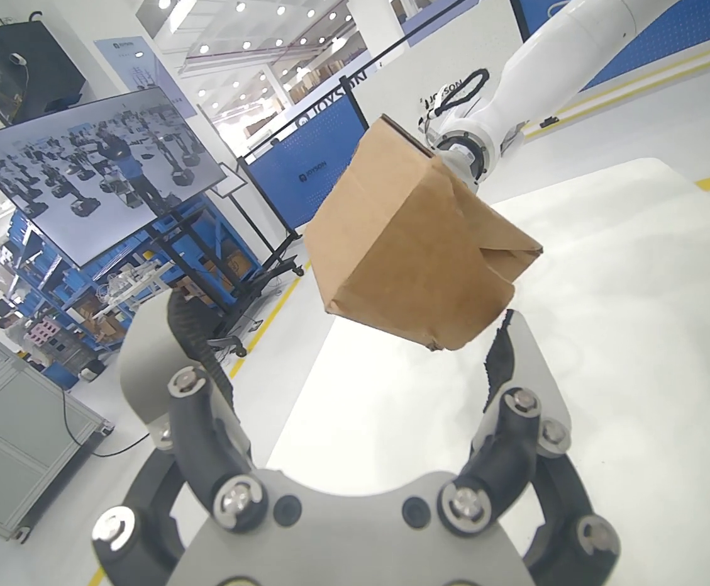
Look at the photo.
**Guess how far the spot at (x=211, y=129) is from the lens. Answer in feet.**
10.8

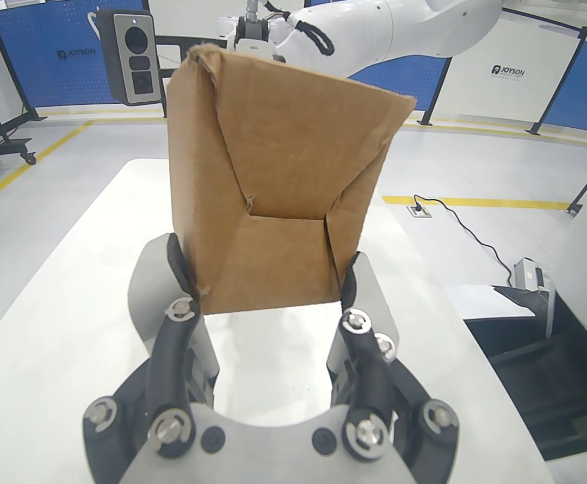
**Guess how far the spot at (x=350, y=269) is from the lens. Answer in feet.**
0.4

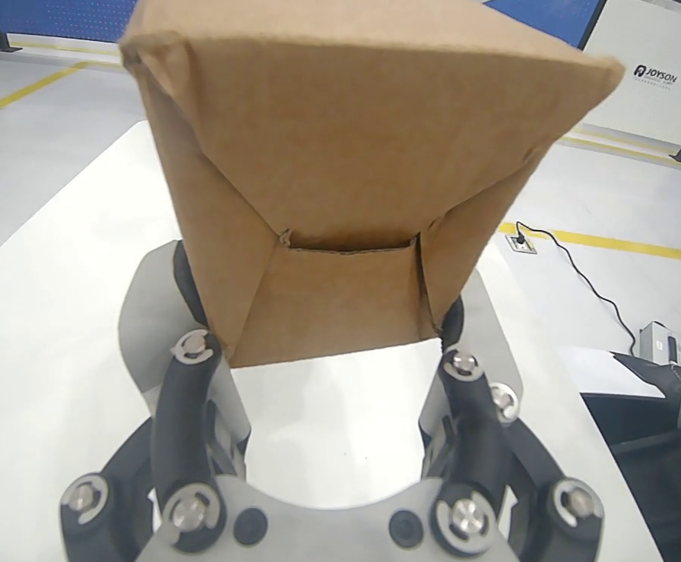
**Guess how far the spot at (x=634, y=263) is from the lens. Answer in feet.**
5.9

